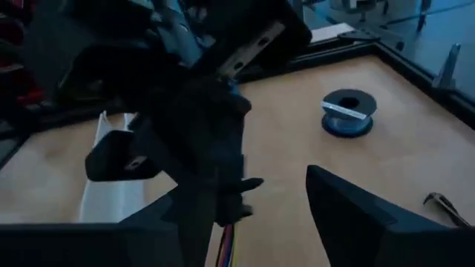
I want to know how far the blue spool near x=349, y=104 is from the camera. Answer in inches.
The depth is 12.7in.
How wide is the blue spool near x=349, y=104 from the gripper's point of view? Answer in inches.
2.2in or so.
